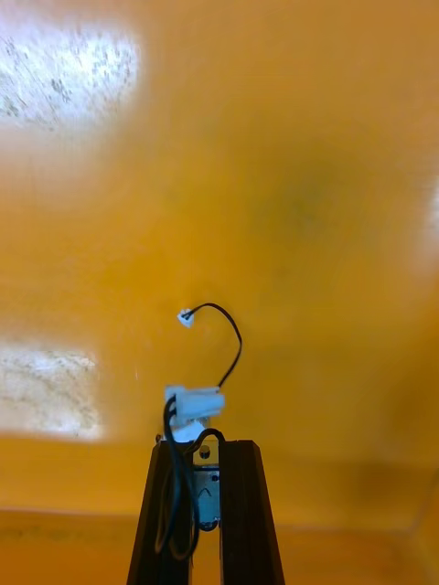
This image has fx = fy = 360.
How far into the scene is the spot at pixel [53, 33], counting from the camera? The spot at pixel [53, 33] sits about 11.9 cm away.
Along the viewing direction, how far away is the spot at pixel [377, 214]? It's roughly 14.9 cm from the lens.
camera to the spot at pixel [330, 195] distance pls Estimated at 14.5 cm.
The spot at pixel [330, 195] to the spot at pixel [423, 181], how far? About 3.9 cm.
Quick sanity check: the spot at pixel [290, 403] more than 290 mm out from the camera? No
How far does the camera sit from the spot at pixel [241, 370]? I'd say 17.0 cm.
